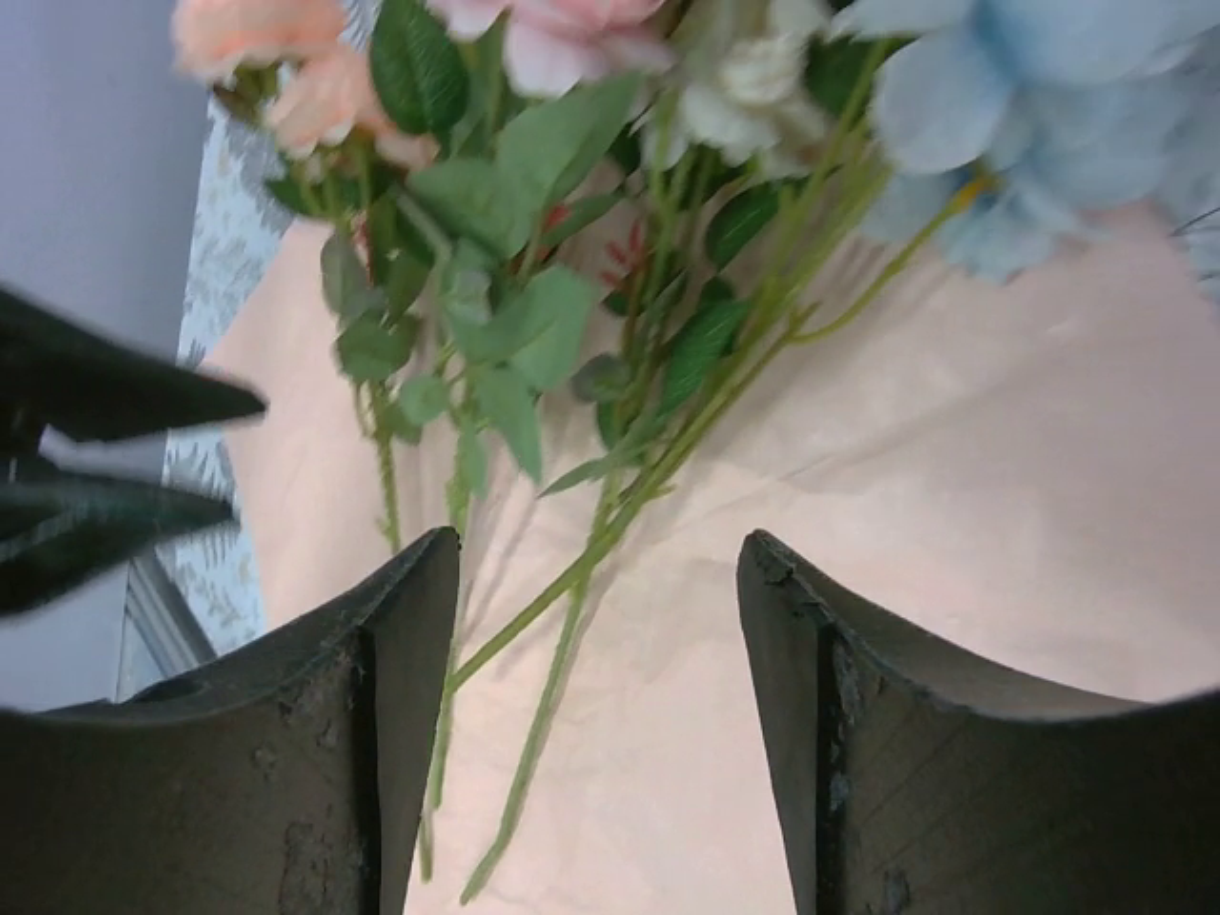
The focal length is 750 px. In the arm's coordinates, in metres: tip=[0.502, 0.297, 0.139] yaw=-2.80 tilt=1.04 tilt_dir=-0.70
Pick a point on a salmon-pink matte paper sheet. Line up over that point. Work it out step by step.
Salmon-pink matte paper sheet: at (988, 456)
Where the gripper would land: (841, 501)
Error right in the image ≈ 0.045 m
Error up in the image ≈ 0.015 m
Image right, in the arm's axes = (cos(yaw), sin(yaw)) = (cos(-2.80), sin(-2.80)) = (-0.942, -0.335)
Image up, in the arm's axes = (-sin(yaw), cos(yaw)) = (0.335, -0.942)
Move = error right × image right + error up × image up = 0.045 × (-0.942, -0.335) + 0.015 × (0.335, -0.942) = (-0.037, -0.029) m
New position = tip + move = (0.502, 0.297) + (-0.037, -0.029) = (0.465, 0.268) m
Distance to move = √((-0.037)² + (-0.029)²) = 0.047 m
Already lined up (within 0.02 m)? 0.047 ≥ 0.02, so no
